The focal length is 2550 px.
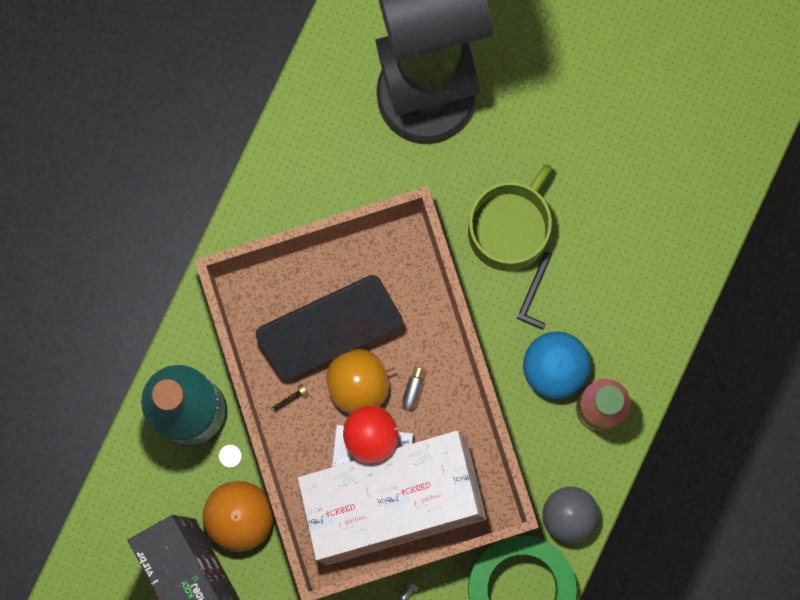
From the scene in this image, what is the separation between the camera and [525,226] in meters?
2.821

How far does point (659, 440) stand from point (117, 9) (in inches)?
37.69

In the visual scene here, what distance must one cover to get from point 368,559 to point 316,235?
360 millimetres

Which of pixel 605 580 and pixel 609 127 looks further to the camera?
pixel 605 580

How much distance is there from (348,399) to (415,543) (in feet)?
0.596

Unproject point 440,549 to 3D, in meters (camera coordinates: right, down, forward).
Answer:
(0.042, 0.262, 2.670)

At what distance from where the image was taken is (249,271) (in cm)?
281.8

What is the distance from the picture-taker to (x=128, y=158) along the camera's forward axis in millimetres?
3520

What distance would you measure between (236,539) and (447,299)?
0.354m

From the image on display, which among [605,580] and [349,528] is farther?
[605,580]

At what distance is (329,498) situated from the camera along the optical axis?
8.930ft

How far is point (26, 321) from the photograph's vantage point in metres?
3.498

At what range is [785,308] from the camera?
349.6 centimetres

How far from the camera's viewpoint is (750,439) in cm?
347.8

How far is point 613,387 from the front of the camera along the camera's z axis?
8.707 ft

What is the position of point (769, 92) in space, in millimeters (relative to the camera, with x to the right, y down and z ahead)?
(412, -231, 2839)

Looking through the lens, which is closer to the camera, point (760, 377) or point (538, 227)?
point (538, 227)

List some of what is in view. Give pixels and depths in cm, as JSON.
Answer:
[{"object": "box", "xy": [391, 498], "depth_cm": 270.3}, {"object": "ball", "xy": [556, 365], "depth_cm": 273.6}]
